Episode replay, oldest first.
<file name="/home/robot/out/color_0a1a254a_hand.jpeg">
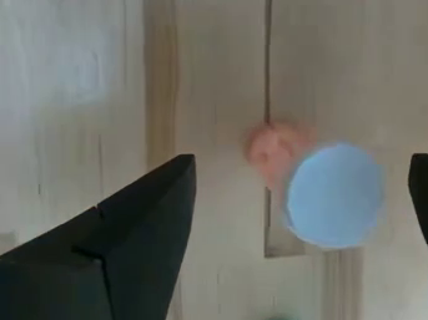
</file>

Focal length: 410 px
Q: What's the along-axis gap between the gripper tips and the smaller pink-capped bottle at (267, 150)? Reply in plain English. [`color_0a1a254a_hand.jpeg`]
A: Around 47 millimeters to go.
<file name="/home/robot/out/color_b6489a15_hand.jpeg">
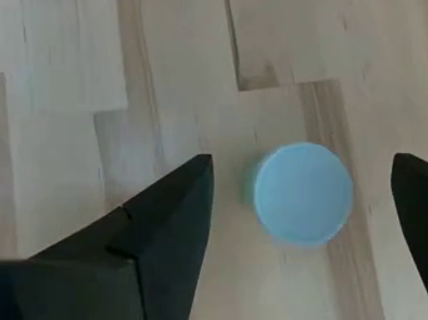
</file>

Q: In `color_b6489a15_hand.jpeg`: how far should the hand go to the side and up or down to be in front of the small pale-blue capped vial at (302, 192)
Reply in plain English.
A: 3 millimeters to the left and 1 millimeter down should do it.
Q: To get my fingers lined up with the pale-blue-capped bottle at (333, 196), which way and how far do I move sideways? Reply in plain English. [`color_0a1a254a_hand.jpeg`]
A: 4 millimeters to the right, approximately.
